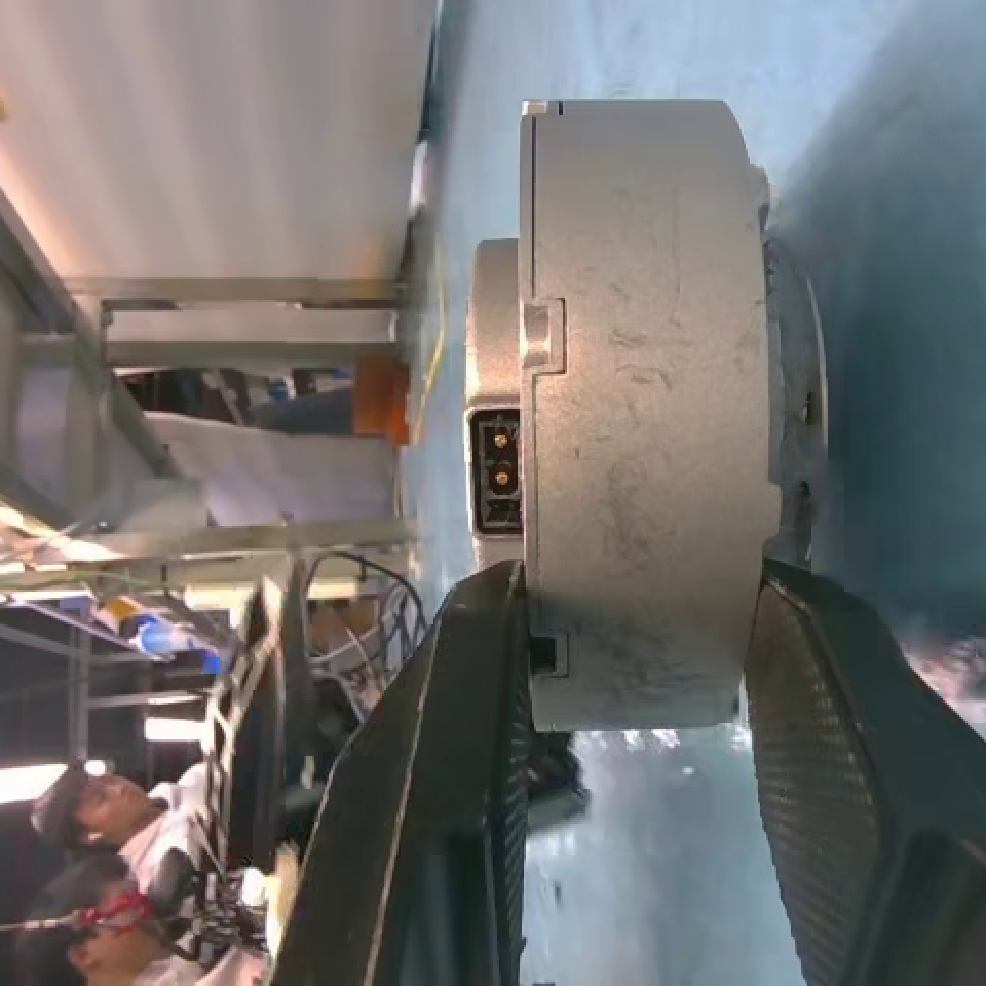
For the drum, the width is 47 millimetres.
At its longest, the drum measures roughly 75 millimetres.
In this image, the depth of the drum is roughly 85 millimetres.
